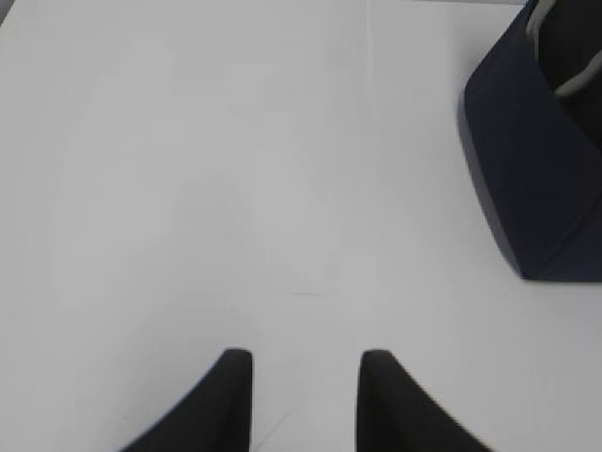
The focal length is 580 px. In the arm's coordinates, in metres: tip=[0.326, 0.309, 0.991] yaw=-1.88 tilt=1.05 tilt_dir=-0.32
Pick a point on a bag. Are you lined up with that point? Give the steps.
Bag: pixel (563, 176)
Where the gripper would land if it went straight down: below the picture
Gap right in the picture ~ 0.175 m
Gap up in the picture ~ 0.240 m
Picture right, in the arm's axes = (cos(yaw), sin(yaw)) = (cos(-1.88), sin(-1.88)) = (-0.304, -0.953)
Picture up, in the arm's axes = (-sin(yaw), cos(yaw)) = (0.953, -0.304)
Move = gap right * picture right + gap up * picture up = 0.175 * (-0.304, -0.953) + 0.240 * (0.953, -0.304) = (0.176, -0.240) m
New position = tip + move = (0.326, 0.309) + (0.176, -0.240) = (0.502, 0.069) m
Length of the move = sqrt(0.176**2 + (-0.240)**2) = 0.298 m
Lined up (within 0.02 m)? 0.298 >= 0.02, so no
